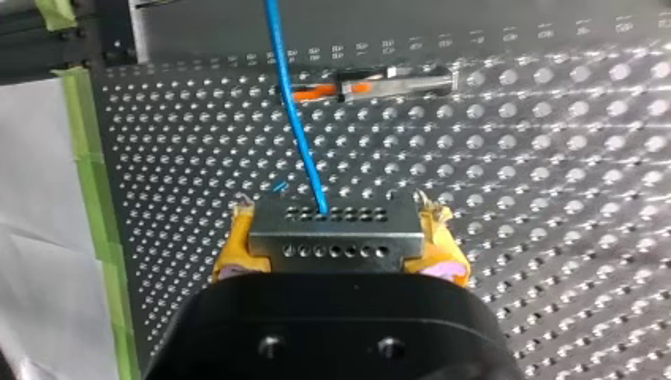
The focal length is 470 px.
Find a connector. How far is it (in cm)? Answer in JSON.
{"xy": [333, 238], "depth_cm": 11.9}
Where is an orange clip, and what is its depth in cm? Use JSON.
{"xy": [310, 94], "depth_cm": 36.7}
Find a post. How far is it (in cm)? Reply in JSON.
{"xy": [412, 76], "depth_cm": 32.7}
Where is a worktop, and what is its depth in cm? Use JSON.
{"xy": [554, 198], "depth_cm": 30.1}
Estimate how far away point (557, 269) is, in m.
0.311
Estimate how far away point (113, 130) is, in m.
0.497
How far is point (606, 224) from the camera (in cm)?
29.0
